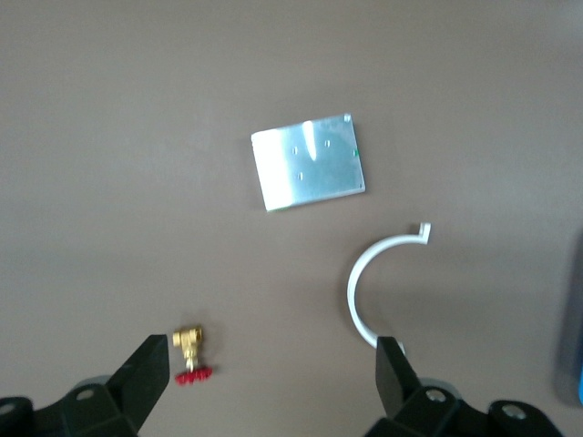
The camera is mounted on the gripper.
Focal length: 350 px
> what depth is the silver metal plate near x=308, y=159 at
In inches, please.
Roughly 17.7 inches
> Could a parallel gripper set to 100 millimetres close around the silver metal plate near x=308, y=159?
No
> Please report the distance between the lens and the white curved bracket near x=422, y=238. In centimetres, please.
Roughly 46.4 centimetres
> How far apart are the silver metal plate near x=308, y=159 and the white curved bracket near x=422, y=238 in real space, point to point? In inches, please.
Roughly 7.2 inches
